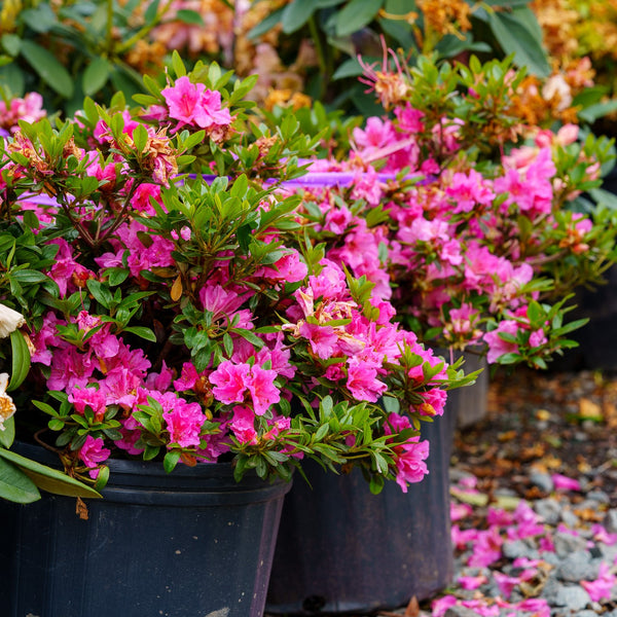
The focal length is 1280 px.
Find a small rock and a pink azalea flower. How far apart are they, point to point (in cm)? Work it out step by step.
Small rock: pixel (578, 568), depth: about 158.7 cm
Pink azalea flower: pixel (195, 104), depth: about 117.3 cm
Difference in the image plane: about 66.9 cm
Depth difference = 158.7 - 117.3 = 41.4 cm
Distance = sqrt(difference in the image plane^2 + depth difference^2) = sqrt(66.9^2 + 41.4^2) = 78.7 cm
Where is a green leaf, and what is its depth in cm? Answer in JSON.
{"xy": [519, 42], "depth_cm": 172.1}
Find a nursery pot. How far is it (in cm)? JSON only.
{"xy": [365, 539], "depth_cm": 144.2}
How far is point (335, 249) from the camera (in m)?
1.28
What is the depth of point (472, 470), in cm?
212.8
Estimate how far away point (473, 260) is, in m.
1.38
